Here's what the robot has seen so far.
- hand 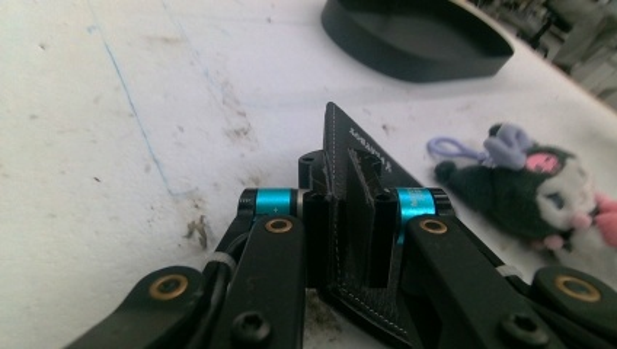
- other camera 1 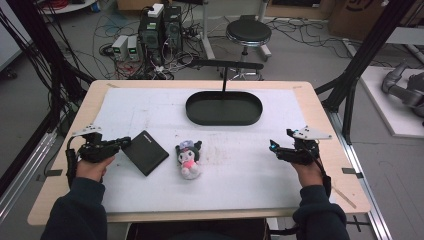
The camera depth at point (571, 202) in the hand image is 196 mm.
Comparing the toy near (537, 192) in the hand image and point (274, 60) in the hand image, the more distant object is point (274, 60) in the hand image.
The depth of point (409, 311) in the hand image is 75 mm.
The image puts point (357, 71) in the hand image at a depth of 297 mm.
